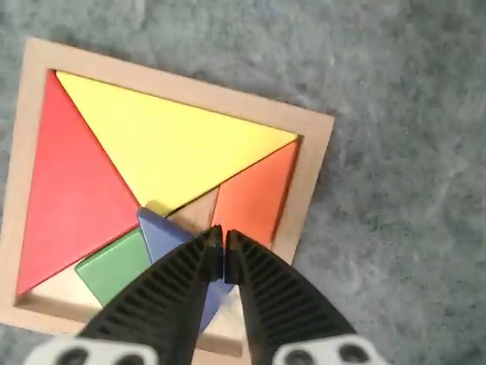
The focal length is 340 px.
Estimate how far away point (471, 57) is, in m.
0.139
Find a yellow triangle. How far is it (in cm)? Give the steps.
Position in the image: (172, 150)
Opposite edges: (149, 207), (177, 103)
Apparent size = √((177 - 149)² + (207 - 103)²) = 108 px
Real size ≈ 4.4 cm
Distance = focal length · real size / apparent size = 340 · 4.4 / 108 = 13.9 cm
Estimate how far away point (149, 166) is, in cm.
13.9
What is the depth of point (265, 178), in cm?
14.0
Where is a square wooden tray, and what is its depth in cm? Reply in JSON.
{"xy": [46, 315], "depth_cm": 15.2}
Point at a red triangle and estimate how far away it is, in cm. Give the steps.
Position in the image: (83, 205)
Opposite edges: (31, 182), (133, 197)
Apparent size = √((133 - 31)² + (197 - 182)²) = 103 px
Real size ≈ 4.2 cm
Distance = focal length · real size / apparent size = 340 · 4.2 / 103 = 13.9 cm
